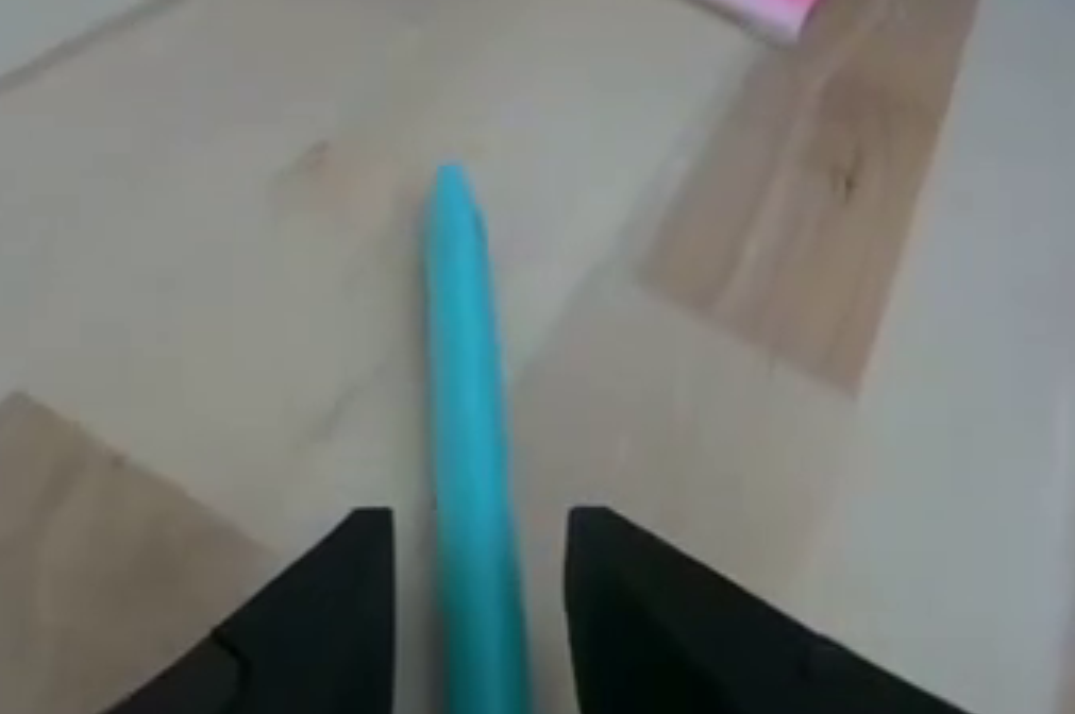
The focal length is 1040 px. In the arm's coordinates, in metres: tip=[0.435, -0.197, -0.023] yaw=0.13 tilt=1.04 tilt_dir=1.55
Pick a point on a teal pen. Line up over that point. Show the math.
Teal pen: at (483, 597)
Spot straight below the gripper: (474, 582)
Error right in the picture: about 0.001 m
Error up in the picture: about -0.001 m
Picture right, in the arm's axes = (cos(yaw), sin(yaw)) = (cos(0.13), sin(0.13)) = (0.992, 0.130)
Picture up, in the arm's axes = (-sin(yaw), cos(yaw)) = (-0.130, 0.992)
Move = error right * picture right + error up * picture up = 0.001 * (0.992, 0.130) + (-0.001) * (-0.130, 0.992) = (0.001, -0.001) m
Target = tip + move = (0.435, -0.197) + (0.001, -0.001) = (0.436, -0.198) m
Distance to move = sqrt(0.001^2 + (-0.001)^2) = 0.001 m
Already lined up (within 0.02 m)? 0.001 < 0.02, so yes
